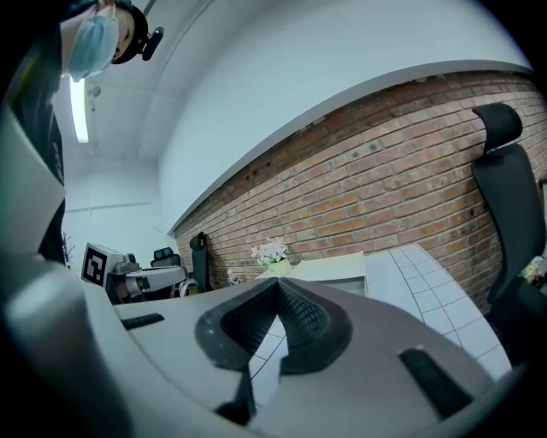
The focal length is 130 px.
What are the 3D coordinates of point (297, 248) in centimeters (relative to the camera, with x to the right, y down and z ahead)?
(12.0, 18.5, 72.7)

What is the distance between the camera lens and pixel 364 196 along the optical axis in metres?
0.505

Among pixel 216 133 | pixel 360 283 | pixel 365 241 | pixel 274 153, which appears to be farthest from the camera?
pixel 216 133

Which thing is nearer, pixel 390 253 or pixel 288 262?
pixel 390 253

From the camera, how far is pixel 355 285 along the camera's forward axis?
0.321m

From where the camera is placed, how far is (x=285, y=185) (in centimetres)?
72.1

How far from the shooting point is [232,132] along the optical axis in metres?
0.709

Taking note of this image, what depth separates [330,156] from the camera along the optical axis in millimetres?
563

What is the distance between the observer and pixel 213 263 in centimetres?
134.5

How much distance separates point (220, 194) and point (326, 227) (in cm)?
92.0

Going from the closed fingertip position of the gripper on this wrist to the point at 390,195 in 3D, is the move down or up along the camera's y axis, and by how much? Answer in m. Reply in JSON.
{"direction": "up", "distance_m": 0.142}

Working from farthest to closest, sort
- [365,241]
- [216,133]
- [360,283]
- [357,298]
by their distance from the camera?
[216,133], [365,241], [360,283], [357,298]

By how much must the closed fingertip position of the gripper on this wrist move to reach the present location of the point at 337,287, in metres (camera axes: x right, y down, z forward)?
(0.197, 0.167, 0.246)

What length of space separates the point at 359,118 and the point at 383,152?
0.644ft

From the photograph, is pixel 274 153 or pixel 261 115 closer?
pixel 261 115

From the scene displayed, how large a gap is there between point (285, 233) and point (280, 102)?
70.2 centimetres

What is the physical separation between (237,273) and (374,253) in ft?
3.501

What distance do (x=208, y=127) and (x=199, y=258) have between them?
127.6cm

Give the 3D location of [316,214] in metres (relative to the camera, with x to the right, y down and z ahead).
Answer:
(0.206, -0.011, 0.641)

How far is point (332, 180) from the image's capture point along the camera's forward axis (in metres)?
0.574

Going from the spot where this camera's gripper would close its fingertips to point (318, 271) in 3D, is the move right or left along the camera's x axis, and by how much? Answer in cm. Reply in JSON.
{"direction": "right", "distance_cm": 15.3}

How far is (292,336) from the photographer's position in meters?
0.072

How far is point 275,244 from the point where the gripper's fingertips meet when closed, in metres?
0.553

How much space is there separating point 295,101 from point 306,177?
373 mm

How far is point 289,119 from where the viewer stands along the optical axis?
1.653ft

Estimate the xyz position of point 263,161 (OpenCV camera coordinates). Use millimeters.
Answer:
(-80, -350, 781)

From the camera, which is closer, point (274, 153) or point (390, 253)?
point (390, 253)
